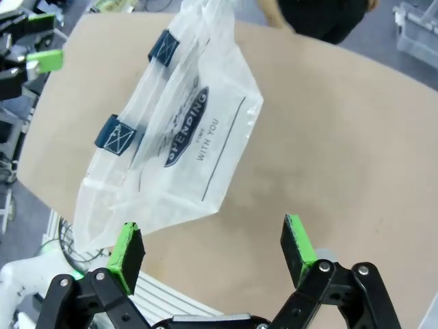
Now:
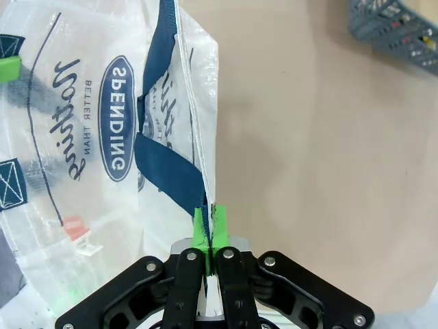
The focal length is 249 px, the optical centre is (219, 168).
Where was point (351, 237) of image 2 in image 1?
hidden
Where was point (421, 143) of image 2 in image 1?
[401, 192]
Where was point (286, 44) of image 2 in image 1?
[285, 97]
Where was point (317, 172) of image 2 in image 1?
[295, 201]
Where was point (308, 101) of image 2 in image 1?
[295, 143]
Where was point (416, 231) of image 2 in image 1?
[390, 276]
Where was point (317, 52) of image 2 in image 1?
[309, 105]
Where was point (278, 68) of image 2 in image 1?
[276, 114]
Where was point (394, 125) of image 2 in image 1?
[372, 171]
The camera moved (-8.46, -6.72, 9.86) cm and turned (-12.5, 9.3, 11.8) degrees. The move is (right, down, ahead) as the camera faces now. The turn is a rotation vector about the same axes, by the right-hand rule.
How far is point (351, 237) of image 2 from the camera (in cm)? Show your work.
Same point in image 1: hidden, so can't triangulate
Depth by eye ≈ 37.8 cm
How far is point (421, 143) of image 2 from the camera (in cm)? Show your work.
Same point in image 1: (401, 192)
Lens distortion: too large to triangulate
Depth by eye ≈ 34.3 cm
